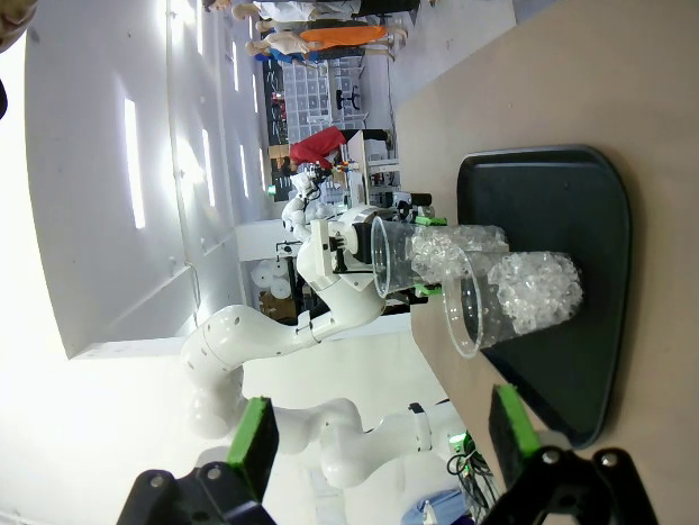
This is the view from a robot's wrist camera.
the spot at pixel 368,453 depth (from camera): 2.7 ft.
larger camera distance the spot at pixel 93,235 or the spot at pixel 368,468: The spot at pixel 93,235.
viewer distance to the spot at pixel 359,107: 21.5 ft.
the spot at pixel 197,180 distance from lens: 14.1 ft.
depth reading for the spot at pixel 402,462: 7.0 ft.
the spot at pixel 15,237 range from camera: 5.5 ft.
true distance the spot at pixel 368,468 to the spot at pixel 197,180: 13.6 ft.
